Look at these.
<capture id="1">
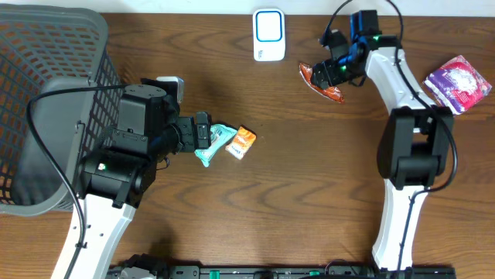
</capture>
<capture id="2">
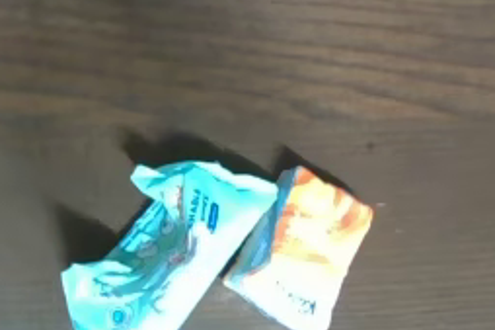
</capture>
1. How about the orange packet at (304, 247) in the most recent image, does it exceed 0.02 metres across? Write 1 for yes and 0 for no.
1
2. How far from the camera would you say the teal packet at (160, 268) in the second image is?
0.300 metres
